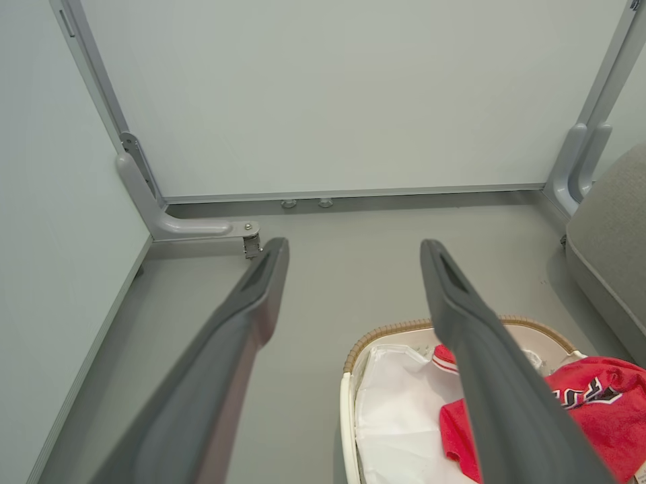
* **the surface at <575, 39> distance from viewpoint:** 61.4 cm
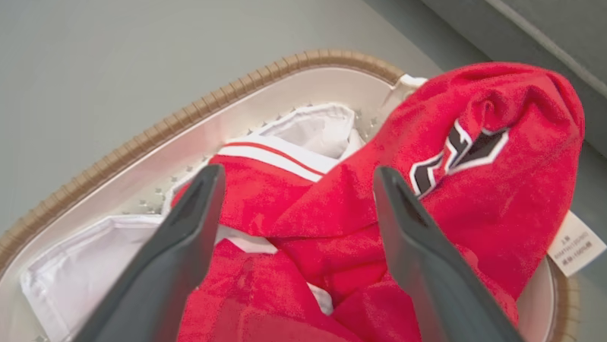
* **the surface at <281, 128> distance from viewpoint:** 29.2 cm
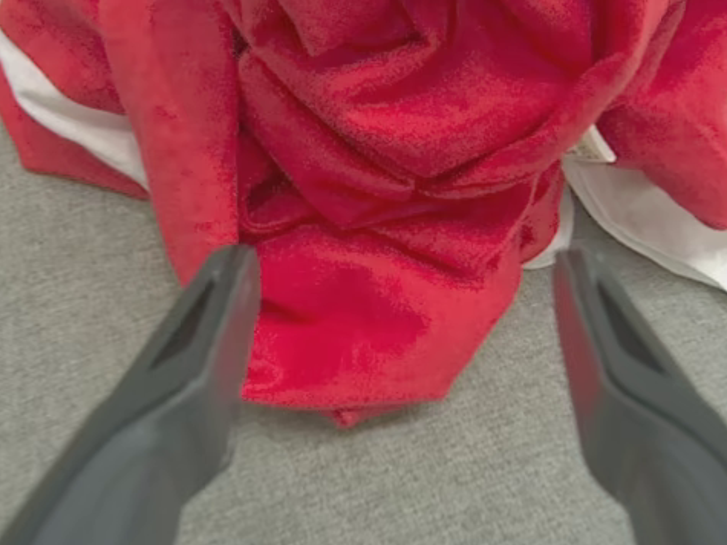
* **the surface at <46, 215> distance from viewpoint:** 22.9 cm
